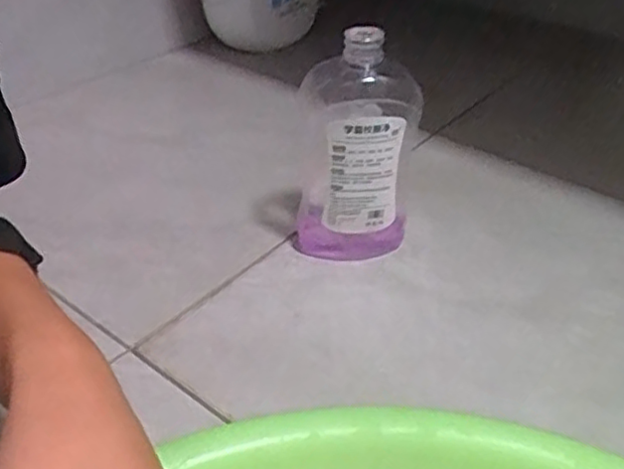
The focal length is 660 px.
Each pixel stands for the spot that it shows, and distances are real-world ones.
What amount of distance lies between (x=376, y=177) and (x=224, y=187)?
7.92 inches

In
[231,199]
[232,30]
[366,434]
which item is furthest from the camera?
[232,30]

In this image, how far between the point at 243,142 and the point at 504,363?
0.370 metres

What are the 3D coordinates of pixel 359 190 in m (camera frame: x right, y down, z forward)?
(0.034, -0.032, 0.479)

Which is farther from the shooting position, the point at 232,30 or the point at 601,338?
the point at 232,30

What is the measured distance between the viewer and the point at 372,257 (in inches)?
20.73

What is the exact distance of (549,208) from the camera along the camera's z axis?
59.6 centimetres

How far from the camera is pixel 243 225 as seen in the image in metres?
0.573

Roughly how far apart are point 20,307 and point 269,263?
315 mm

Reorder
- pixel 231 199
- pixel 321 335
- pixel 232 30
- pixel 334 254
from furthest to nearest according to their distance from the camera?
1. pixel 232 30
2. pixel 231 199
3. pixel 334 254
4. pixel 321 335

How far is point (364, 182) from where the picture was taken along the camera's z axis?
47.5cm

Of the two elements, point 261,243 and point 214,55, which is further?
point 214,55

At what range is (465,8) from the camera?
69.3 cm

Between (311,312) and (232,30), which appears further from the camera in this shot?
(232,30)

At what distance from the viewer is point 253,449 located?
238 millimetres

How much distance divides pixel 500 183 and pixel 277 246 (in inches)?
9.59

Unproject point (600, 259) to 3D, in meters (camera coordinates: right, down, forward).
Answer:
(0.229, 0.020, 0.520)

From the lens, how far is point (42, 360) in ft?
0.632

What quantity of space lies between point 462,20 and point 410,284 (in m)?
0.346

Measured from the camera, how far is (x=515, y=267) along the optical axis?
20.35 inches

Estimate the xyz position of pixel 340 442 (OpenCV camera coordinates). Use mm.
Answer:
(10, 76, 240)

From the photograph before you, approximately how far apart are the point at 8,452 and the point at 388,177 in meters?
0.353

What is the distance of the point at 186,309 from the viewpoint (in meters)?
0.482
